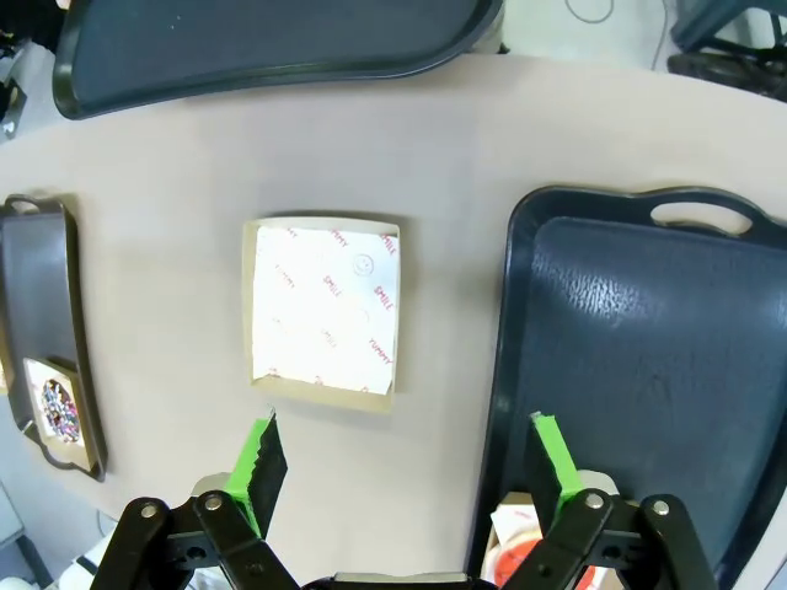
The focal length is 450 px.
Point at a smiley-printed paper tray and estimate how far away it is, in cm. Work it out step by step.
Location: (321, 275)
Endpoints: (321, 218), (321, 402)
Size in pixels = 402 - 218 = 184 px
Real size ≈ 15.5 cm
Distance from the camera = focal length * real size / size in pixels = 450 * 15.5 / 184 = 37.9 cm
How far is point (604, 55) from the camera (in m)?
0.99
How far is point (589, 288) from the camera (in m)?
0.30
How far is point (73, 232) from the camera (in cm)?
43.4
